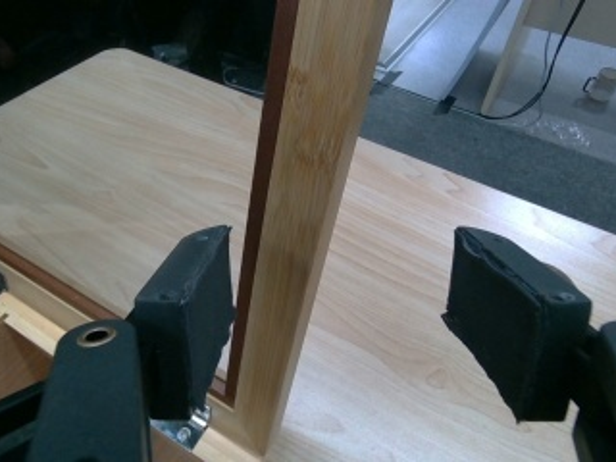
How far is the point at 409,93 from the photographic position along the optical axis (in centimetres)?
163.7

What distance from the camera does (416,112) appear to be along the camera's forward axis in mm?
1560

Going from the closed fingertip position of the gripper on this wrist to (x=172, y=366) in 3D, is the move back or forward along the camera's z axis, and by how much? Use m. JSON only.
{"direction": "back", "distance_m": 0.040}

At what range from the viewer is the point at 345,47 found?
0.095 meters

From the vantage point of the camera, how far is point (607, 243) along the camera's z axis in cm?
33.8

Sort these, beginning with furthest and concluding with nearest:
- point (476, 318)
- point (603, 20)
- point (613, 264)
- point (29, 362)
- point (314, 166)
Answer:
point (603, 20) > point (613, 264) > point (29, 362) > point (314, 166) > point (476, 318)

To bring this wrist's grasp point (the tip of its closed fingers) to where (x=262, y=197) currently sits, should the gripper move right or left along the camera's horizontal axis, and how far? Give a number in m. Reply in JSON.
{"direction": "left", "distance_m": 0.022}

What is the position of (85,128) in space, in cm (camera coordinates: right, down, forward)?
(-22.8, -10.6, 42.6)

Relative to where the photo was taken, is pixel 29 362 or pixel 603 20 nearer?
pixel 29 362

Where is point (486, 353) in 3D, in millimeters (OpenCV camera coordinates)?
(36, 25, 84)

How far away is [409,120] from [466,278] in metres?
1.538

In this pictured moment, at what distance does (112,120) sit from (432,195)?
0.331 m

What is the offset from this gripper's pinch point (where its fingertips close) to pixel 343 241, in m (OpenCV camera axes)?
(0.020, 0.002, 0.224)

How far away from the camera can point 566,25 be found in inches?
48.18

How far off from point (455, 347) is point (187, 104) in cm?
35.8

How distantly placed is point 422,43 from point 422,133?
664mm

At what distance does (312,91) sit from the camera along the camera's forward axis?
10.2 cm

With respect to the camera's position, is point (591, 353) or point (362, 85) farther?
point (362, 85)

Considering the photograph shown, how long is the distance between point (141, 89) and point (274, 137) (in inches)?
16.72

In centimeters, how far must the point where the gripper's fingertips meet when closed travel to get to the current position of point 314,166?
2.4

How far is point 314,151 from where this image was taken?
107 mm

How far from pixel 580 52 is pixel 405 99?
2.999 feet

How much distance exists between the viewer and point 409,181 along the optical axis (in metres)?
0.381

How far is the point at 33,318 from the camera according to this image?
0.689 ft

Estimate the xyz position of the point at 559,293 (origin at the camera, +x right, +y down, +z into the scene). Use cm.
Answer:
(4.2, 1.0, 6.9)

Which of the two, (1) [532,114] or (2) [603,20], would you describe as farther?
(1) [532,114]

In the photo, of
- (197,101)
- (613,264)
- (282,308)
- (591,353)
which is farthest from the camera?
(197,101)
